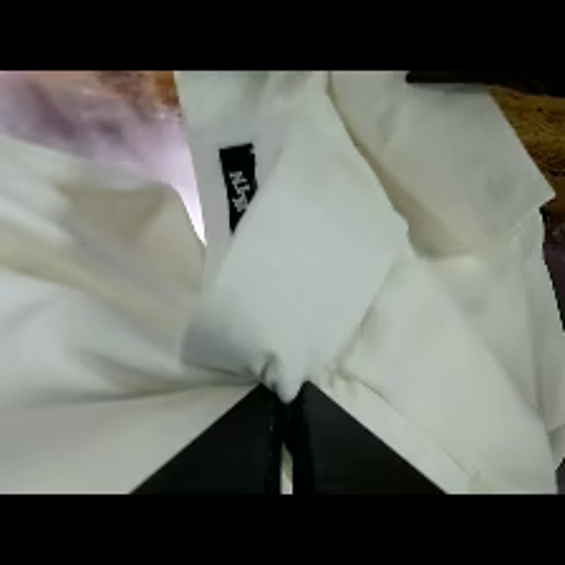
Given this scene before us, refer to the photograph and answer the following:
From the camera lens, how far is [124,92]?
32.4 centimetres

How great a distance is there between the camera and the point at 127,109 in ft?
1.059
